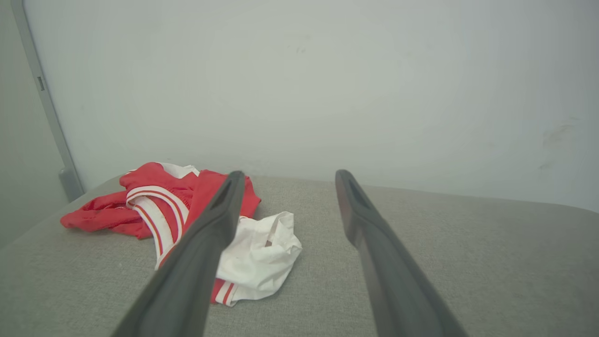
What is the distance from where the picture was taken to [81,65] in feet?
1.966

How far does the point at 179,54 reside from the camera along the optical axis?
57.5 centimetres

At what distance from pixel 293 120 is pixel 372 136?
0.222 meters

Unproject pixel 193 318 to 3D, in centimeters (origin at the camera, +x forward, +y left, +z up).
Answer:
(5.7, 2.6, -4.0)

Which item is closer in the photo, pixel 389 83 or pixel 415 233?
pixel 415 233

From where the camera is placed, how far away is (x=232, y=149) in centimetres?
67.5

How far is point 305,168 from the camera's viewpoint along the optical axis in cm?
68.4

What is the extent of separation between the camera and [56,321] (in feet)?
0.675

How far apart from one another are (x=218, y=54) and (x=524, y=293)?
702 millimetres

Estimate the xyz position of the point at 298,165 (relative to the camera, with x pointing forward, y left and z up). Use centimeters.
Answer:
(68.3, -0.4, -1.5)

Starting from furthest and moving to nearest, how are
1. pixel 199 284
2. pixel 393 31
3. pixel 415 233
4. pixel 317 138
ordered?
1. pixel 317 138
2. pixel 393 31
3. pixel 415 233
4. pixel 199 284

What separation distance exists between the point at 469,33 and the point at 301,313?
66.3 cm

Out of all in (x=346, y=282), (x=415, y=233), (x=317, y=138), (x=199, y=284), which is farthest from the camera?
(x=317, y=138)

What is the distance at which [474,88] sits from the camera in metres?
0.563

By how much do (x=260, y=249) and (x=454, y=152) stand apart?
0.628 metres

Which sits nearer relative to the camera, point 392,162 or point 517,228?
point 517,228

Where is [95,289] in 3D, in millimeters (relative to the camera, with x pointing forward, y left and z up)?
(237, 218, -140)

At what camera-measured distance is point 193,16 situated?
0.537m

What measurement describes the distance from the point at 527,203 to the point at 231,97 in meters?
0.721

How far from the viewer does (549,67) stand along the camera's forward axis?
528 millimetres

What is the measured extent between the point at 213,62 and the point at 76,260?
486 millimetres

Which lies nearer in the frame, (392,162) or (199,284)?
(199,284)

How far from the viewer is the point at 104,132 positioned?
68.4cm
